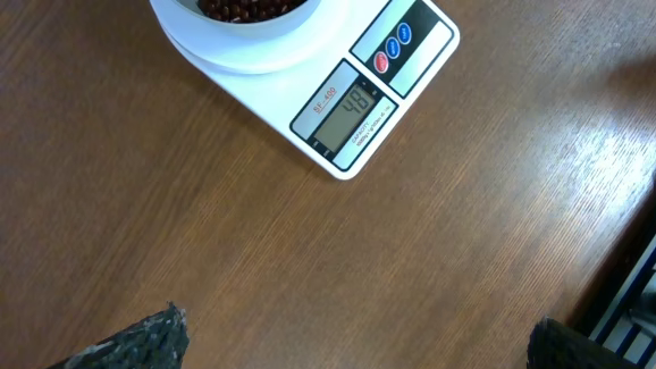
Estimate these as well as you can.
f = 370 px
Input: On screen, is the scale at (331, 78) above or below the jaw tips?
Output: Above
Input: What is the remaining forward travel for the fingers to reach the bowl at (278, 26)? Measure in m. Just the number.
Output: 0.187
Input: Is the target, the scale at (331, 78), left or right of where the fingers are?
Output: left
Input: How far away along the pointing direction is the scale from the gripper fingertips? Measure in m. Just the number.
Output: 0.220
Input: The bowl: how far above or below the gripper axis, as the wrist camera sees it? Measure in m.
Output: up: 0.071
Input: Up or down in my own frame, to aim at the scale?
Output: up
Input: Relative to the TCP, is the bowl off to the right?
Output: Nope
